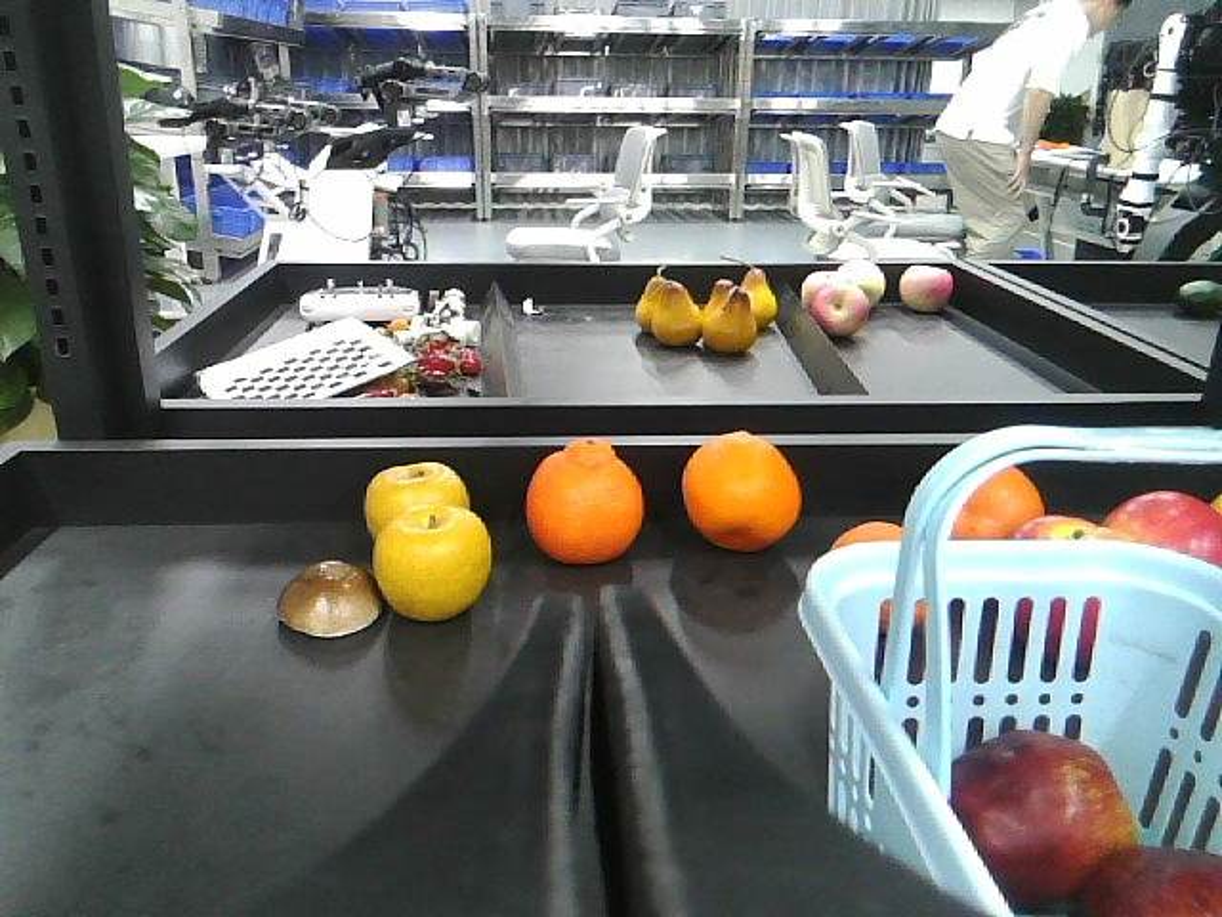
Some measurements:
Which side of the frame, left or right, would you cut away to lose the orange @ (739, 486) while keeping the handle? left
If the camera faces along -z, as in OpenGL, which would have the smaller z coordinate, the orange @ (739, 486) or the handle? the orange
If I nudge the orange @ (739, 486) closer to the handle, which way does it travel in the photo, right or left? right
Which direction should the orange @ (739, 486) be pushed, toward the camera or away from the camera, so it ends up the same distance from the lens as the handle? toward the camera
